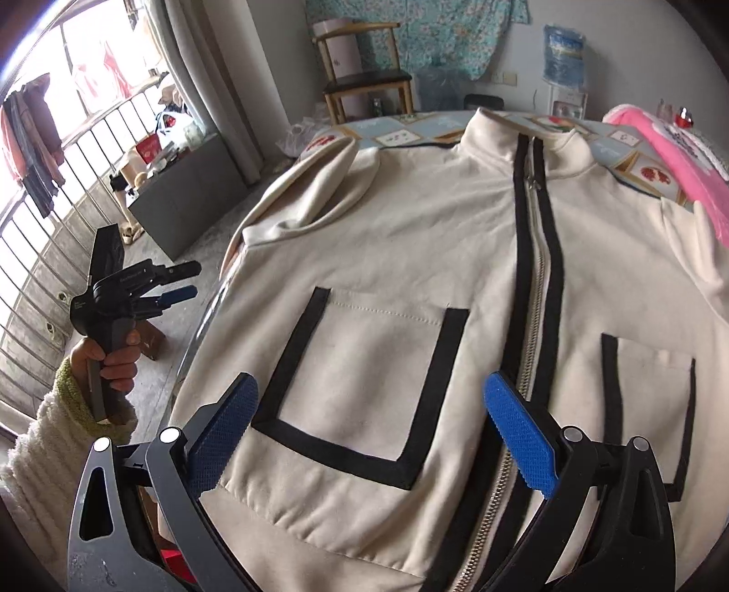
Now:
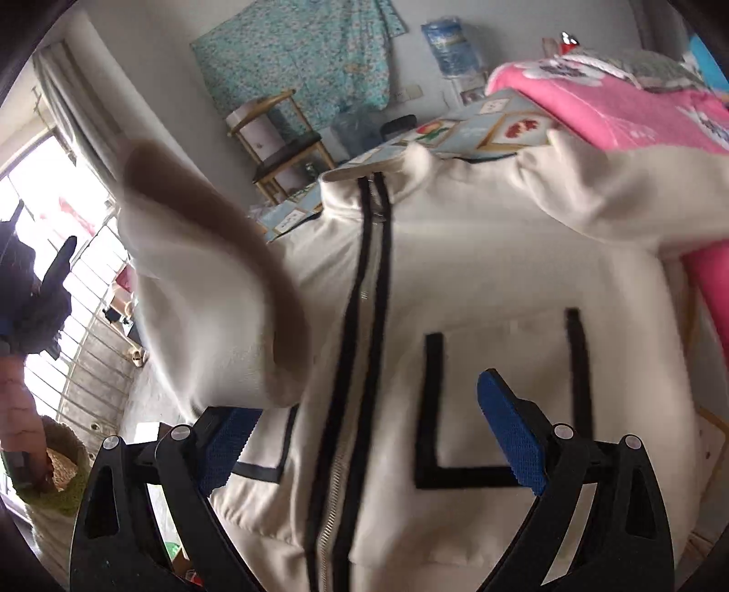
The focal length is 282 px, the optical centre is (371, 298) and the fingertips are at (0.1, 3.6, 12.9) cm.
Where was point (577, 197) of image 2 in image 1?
[703, 267]
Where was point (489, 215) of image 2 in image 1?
[639, 239]
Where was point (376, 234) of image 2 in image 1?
[533, 198]
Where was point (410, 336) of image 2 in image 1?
[583, 326]
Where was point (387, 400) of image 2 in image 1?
[561, 387]
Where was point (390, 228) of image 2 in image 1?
[548, 200]
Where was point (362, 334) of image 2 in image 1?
[539, 301]
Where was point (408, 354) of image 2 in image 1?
[583, 346]
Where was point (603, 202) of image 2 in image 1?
[722, 284]
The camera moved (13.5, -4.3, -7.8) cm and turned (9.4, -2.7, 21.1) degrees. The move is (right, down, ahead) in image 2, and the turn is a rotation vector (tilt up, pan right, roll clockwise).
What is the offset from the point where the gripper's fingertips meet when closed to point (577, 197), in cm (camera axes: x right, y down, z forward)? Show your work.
In image 1: (703, 267)
Lens distortion: too large to triangulate
Depth by eye ~ 21.5 cm
Right of the camera ~ 20.9 cm
Down from the camera ~ -10.3 cm
From the fingertips = (right, down, depth) - fingertips = (20.9, -10.3, 21.5) - (0.1, 3.6, 12.9) = (20.8, -13.9, 8.6) cm
Would the fingertips close on that exact spot? no
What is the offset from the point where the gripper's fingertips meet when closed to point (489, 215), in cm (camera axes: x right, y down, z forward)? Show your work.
In image 1: (639, 239)
Lens distortion: too large to triangulate
Depth by eye ~ 25.7 cm
Right of the camera ~ 11.9 cm
Down from the camera ~ -8.4 cm
From the fingertips = (right, down, depth) - fingertips = (11.9, -8.4, 25.7) - (0.1, 3.6, 12.9) = (11.8, -12.0, 12.8) cm
Would the fingertips close on that exact spot? no
